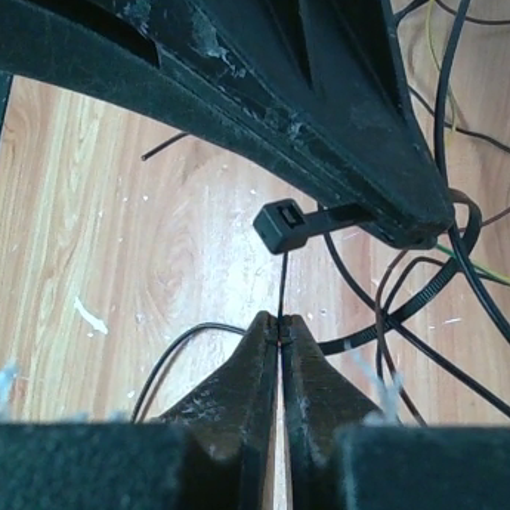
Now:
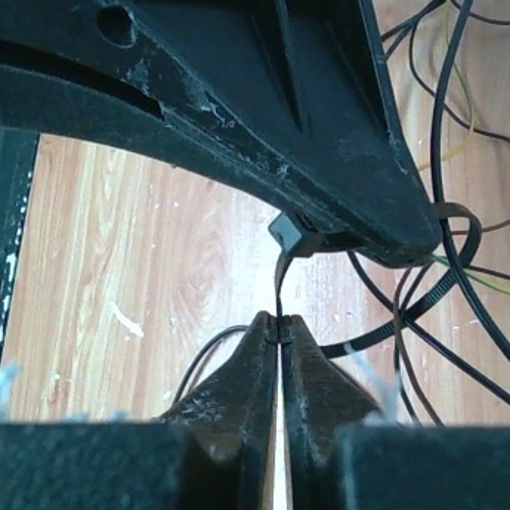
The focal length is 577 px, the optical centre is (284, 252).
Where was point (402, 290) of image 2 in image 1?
[384, 290]
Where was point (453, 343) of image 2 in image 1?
[428, 343]
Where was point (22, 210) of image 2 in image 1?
out of view
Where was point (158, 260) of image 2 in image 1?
[126, 255]
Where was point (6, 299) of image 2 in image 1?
out of view
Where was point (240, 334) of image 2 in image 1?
[209, 332]
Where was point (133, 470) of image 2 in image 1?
on the gripper
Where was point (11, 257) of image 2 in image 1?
out of view
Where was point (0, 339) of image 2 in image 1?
out of view
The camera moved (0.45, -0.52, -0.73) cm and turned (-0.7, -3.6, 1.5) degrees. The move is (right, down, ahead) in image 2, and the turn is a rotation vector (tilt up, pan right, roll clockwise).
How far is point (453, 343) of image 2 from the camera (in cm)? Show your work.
In image 1: (428, 343)
Lens distortion: small
With the camera's turn undone = (428, 343) rotated by (0.7, 3.6, -1.5) degrees = (469, 333)
Parallax in x = 469 - 453 = 16 px
Pixels from centre = 469 - 284 = 185 px
Depth = (focal length · move right - pixels from centre · move ahead) / parallax = (577 · 0.45 - 185 · (-0.73)) / 16 = (259.65 - (-135.05)) / 16 = 394.7 / 16 = 24.7 cm
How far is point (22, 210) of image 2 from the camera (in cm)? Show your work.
In image 1: out of view, so can't triangulate
Depth by eye ≈ 41.8 cm
